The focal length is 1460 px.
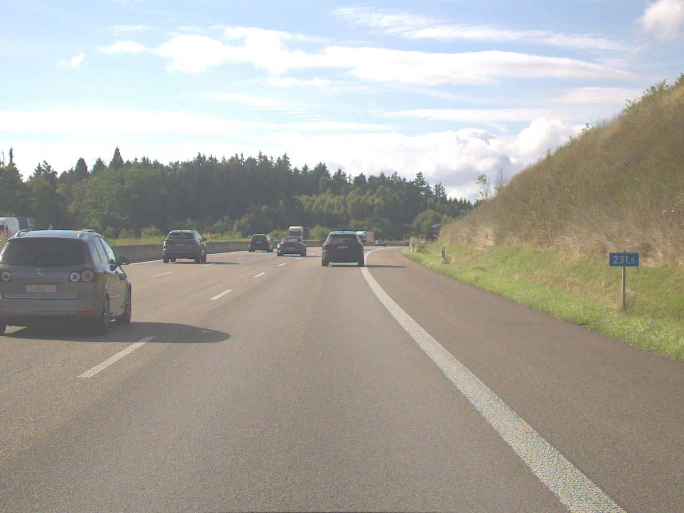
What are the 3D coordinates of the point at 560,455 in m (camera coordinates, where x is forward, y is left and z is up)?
(10.23, -1.52, -1.37)

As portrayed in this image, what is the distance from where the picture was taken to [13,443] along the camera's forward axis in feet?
34.6

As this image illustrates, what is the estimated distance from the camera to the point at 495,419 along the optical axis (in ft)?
39.7

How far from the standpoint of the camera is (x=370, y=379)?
1521 centimetres

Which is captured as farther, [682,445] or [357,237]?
[357,237]

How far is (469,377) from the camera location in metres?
15.5

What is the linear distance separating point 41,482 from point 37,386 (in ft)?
18.7

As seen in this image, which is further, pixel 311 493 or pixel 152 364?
pixel 152 364

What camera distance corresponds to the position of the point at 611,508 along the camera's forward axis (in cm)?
811

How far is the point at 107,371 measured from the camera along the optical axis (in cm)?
1594

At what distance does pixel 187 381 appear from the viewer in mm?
14929

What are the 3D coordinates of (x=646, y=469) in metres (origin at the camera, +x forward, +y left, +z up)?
(9.56, -1.98, -1.38)

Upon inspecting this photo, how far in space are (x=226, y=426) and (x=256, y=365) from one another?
202 inches

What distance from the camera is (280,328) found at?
23.1 m

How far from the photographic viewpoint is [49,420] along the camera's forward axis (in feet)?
38.7

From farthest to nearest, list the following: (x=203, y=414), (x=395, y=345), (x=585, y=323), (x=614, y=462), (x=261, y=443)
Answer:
(x=585, y=323) → (x=395, y=345) → (x=203, y=414) → (x=261, y=443) → (x=614, y=462)

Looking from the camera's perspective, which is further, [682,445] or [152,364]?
[152,364]

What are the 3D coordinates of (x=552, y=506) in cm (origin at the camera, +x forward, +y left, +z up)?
(811, -116, -137)

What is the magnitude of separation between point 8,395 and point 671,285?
22469 millimetres

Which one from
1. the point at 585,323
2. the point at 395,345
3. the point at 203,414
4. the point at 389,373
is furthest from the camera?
the point at 585,323

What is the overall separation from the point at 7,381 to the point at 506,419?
5.48m

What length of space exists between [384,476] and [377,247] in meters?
56.4

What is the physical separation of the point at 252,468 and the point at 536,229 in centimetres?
5551
